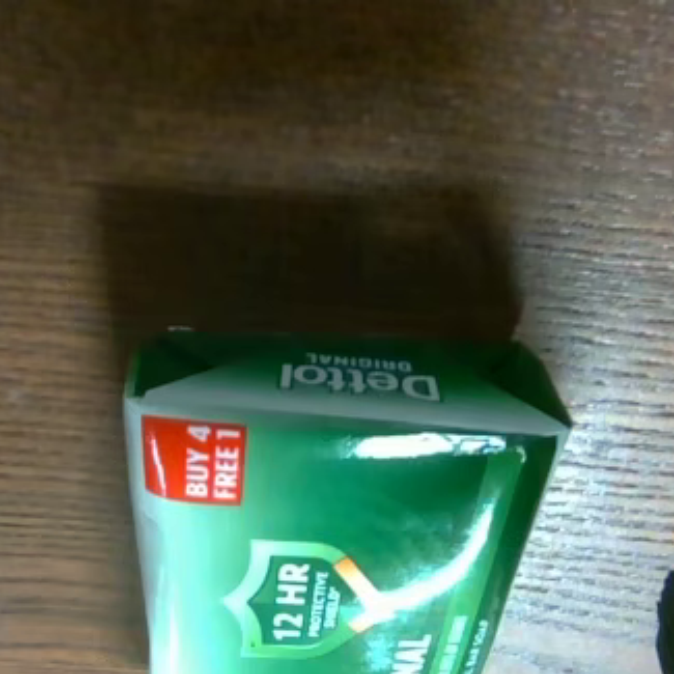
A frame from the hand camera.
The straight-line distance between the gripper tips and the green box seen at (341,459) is 2.8 centimeters.
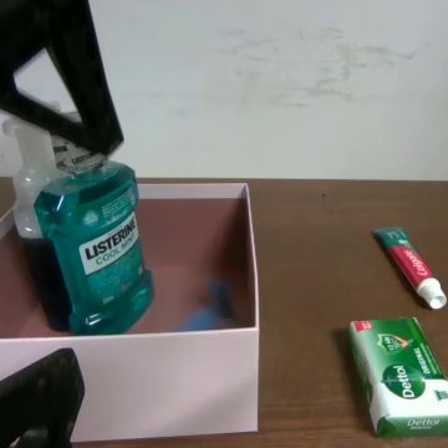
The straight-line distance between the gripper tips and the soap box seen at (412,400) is 19.8 centimeters.
